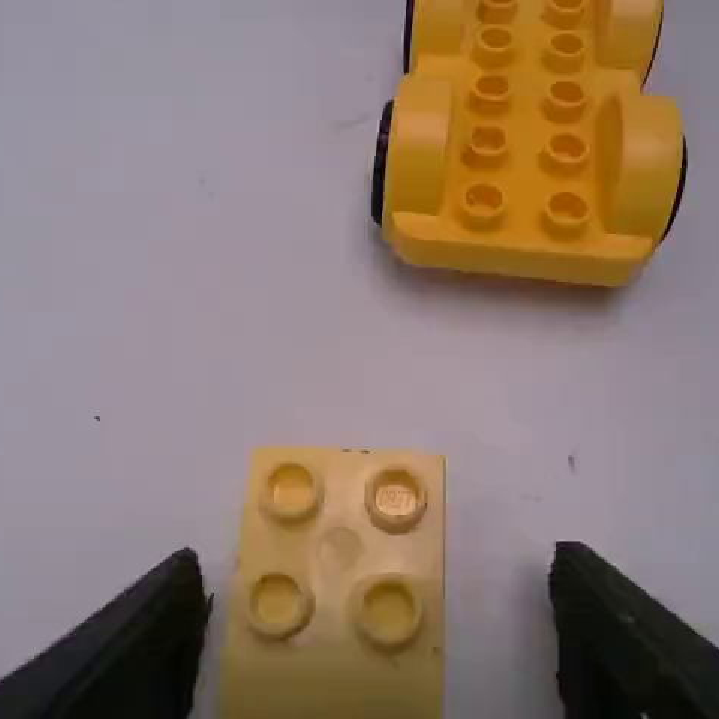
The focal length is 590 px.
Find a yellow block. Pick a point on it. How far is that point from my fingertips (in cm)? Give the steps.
Where the fingertips would meet: pixel (379, 577), depth ≈ 9.5 cm
Yellow block: pixel (336, 622), depth ≈ 8.7 cm
Forward = object depth - fingertip depth = 8.7 - 9.5 = -0.8 cm
Right of the fingertips ≈ -0.7 cm
Down from the fingertips ≈ 0.4 cm
Total distance = sqrt(forward^2 + right^2 + down^2) = sqrt((-0.8)^2 + (-0.7)^2 + 0.4^2) = 1.1 cm
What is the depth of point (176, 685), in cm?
8.2
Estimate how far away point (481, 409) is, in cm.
12.1
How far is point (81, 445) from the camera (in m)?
0.119
